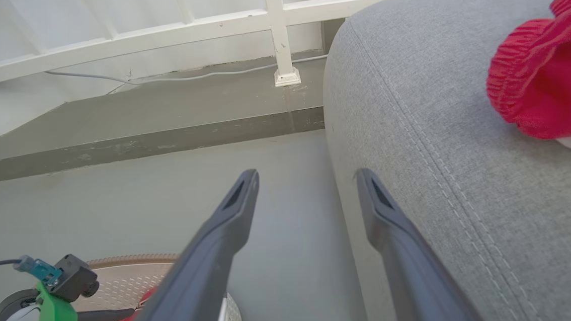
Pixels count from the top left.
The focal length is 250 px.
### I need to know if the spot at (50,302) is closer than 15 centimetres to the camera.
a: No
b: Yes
a: No

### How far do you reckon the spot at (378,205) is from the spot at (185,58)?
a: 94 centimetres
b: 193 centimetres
a: 94 centimetres

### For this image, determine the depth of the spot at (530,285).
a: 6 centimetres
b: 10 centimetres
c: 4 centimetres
b: 10 centimetres

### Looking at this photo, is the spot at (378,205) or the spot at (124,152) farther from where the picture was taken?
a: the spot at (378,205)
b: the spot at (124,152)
b: the spot at (124,152)

